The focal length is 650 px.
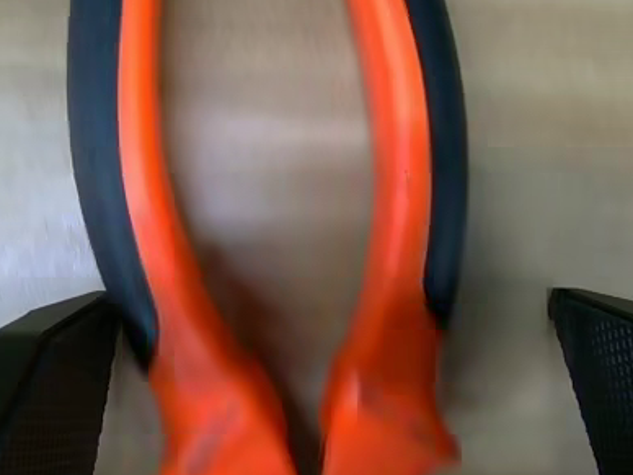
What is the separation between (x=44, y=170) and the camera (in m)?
0.102

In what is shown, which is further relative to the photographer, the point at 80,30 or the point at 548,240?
the point at 548,240

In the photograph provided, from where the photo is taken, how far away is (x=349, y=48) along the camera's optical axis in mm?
107

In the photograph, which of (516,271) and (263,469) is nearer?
(263,469)

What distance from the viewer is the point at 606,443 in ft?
0.288

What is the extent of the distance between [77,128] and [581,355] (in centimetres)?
7.8

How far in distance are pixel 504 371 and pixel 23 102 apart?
91mm

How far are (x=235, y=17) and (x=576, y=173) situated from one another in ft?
0.208

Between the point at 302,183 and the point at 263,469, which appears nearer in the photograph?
the point at 263,469

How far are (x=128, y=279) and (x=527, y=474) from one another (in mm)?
71

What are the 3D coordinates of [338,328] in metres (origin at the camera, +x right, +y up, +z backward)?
(0.003, -0.015, -0.104)

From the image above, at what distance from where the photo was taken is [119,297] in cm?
8.8

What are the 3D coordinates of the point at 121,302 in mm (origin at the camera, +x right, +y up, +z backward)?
(-27, -9, -88)

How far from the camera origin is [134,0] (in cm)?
8.9

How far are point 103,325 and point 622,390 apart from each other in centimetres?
6.9

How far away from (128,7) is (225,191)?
3.1cm

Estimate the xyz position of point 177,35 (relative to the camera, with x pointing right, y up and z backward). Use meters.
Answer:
(-0.023, 0.033, -0.104)

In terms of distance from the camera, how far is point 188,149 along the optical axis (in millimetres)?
103

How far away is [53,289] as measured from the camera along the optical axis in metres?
0.101

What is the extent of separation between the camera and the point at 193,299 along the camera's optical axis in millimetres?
88

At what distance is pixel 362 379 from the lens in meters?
0.090
